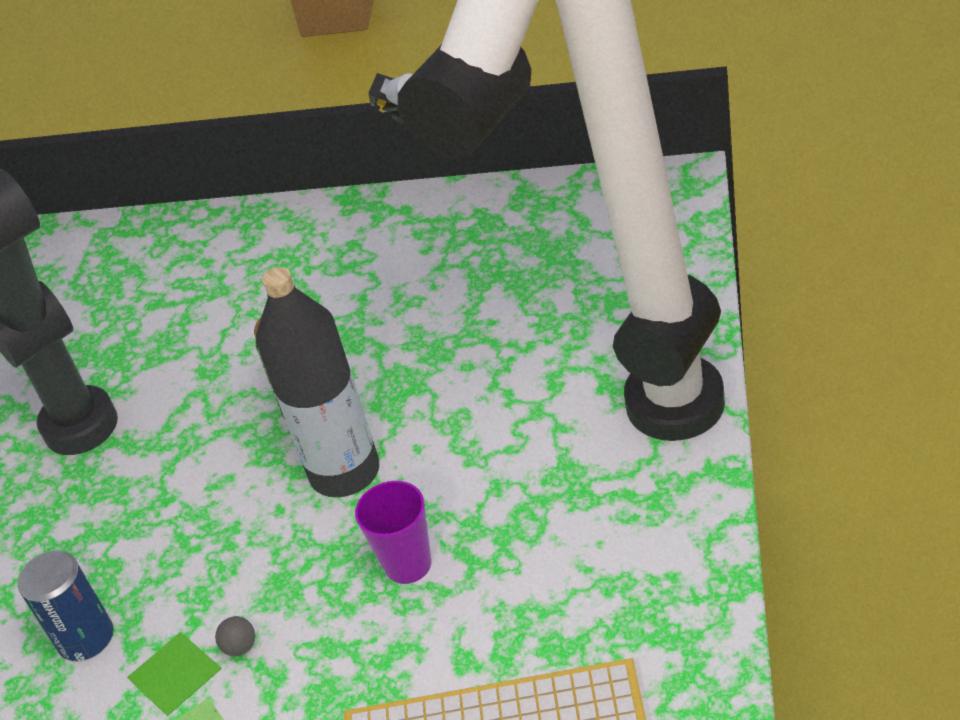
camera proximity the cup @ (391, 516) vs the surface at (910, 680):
The cup @ (391, 516)
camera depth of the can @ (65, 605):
1.56 m
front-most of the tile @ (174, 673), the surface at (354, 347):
The tile @ (174, 673)
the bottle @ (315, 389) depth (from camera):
1.61 m
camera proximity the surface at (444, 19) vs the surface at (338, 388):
The surface at (338, 388)
